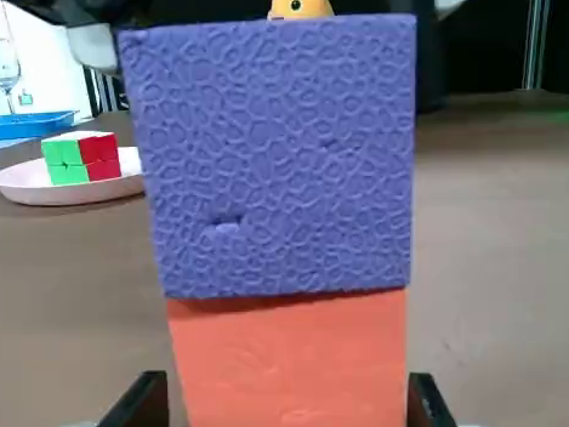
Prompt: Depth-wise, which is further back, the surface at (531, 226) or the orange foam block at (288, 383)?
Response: The surface at (531, 226)

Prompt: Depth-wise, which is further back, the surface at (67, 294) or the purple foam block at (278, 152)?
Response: The surface at (67, 294)

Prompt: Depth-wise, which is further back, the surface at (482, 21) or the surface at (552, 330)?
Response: The surface at (482, 21)

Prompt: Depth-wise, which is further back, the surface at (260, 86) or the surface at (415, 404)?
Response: The surface at (415, 404)

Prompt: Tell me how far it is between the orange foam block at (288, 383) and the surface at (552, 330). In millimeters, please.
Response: 133mm

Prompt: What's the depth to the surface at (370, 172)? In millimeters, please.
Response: 107mm

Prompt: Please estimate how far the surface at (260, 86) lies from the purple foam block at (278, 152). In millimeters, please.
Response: 15mm

